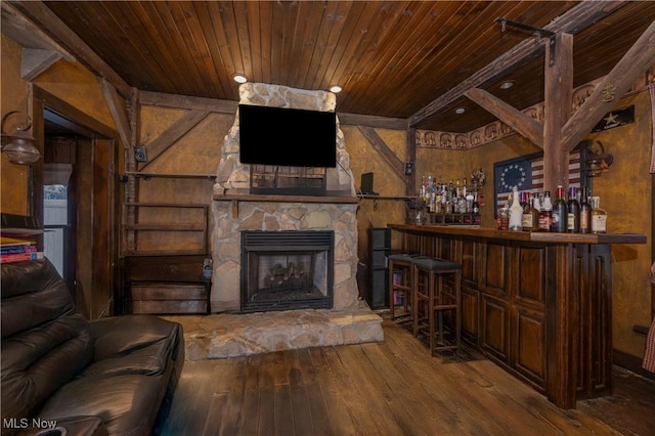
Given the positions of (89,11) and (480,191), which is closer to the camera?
(89,11)

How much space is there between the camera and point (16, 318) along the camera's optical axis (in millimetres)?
1351

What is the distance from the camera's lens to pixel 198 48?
8.38 ft

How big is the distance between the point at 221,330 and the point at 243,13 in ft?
8.73

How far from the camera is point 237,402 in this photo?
1986mm

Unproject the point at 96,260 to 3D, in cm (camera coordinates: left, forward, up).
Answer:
(253, 320, -47)

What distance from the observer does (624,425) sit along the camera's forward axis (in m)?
1.80

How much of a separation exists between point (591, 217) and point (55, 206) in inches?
190

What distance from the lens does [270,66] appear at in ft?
9.50

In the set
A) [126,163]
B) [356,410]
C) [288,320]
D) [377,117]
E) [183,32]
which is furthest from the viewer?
[377,117]

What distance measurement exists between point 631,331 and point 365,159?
335 centimetres

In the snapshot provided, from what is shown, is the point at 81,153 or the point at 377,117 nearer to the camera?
the point at 81,153

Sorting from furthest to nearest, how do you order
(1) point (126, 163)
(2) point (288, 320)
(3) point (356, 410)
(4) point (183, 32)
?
1. (1) point (126, 163)
2. (2) point (288, 320)
3. (4) point (183, 32)
4. (3) point (356, 410)

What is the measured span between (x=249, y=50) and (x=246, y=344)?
8.78 feet

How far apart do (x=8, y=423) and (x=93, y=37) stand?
2730 millimetres

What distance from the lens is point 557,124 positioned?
2184 mm

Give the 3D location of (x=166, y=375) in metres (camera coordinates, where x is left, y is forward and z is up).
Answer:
(0.89, 1.60, -0.86)

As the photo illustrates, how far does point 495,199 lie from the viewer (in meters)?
4.20

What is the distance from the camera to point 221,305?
3168mm

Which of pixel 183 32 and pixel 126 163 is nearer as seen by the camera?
pixel 183 32

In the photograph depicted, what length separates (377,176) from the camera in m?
4.41

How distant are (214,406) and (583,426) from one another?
2.32 meters

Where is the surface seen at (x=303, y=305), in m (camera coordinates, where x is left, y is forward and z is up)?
(0.27, 3.33, -1.00)
